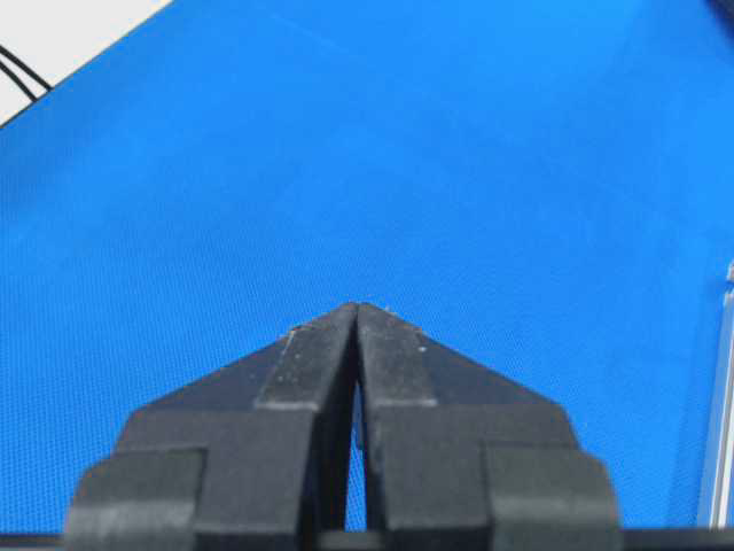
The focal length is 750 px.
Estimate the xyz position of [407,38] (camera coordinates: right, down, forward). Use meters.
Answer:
(0.024, -0.132, 0.397)

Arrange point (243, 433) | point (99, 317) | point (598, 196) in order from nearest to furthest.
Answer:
point (243, 433) → point (99, 317) → point (598, 196)

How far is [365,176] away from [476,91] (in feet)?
0.32

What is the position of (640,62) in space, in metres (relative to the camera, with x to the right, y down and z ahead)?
(0.162, -0.130, 0.434)

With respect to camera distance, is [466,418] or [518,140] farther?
[518,140]

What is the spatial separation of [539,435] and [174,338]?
0.19 m

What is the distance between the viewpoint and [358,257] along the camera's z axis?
0.29 metres

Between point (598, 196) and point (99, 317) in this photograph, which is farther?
point (598, 196)

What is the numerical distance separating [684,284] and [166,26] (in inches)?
10.45

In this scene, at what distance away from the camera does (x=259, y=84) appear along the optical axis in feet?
1.13

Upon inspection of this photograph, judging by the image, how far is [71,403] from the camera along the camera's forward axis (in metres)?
0.23

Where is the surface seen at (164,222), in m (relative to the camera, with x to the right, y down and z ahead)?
(-0.075, -0.024, 0.282)

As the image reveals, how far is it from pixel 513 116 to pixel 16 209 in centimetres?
23.3

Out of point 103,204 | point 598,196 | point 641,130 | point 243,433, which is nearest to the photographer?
point 243,433

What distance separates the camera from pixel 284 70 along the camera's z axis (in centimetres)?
35.6

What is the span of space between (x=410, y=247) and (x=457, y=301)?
3.1 cm

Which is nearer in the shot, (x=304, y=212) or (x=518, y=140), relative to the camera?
(x=304, y=212)

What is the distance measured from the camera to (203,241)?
28.0 centimetres

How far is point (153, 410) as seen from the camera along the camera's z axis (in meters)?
0.10

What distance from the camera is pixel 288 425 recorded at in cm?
9.0

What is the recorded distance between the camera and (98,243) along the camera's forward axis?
0.27 metres

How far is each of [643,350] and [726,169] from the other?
5.79 inches

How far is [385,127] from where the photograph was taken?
0.34m
